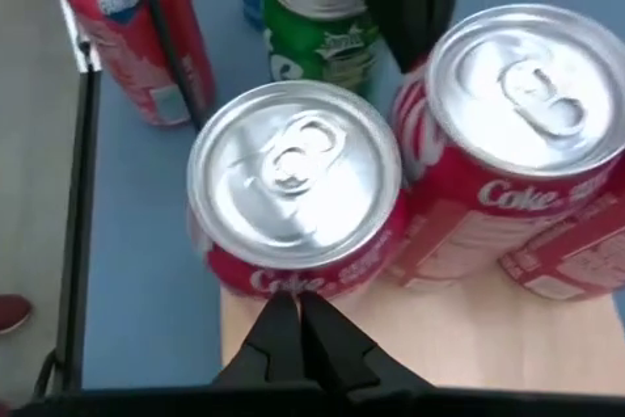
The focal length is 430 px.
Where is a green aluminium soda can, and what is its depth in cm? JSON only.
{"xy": [322, 33], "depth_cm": 18.7}
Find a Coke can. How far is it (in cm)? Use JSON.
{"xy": [115, 20], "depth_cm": 21.4}
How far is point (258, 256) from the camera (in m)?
0.108
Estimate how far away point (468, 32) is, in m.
0.118
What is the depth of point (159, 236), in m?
0.284
